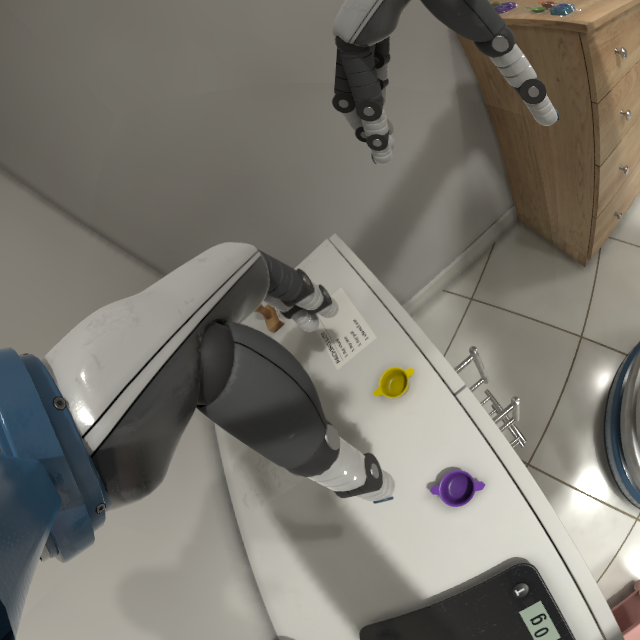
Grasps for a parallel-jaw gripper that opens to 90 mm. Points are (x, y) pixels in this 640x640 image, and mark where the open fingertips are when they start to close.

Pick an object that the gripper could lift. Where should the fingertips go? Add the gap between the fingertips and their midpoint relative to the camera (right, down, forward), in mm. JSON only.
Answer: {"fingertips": [[451, 462], [467, 513]], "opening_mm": 62, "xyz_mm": [150, 180, 266]}

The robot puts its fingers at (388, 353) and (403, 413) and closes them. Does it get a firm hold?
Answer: No

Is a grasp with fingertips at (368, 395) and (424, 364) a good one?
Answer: Yes

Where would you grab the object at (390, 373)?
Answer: [[384, 369], [397, 385]]

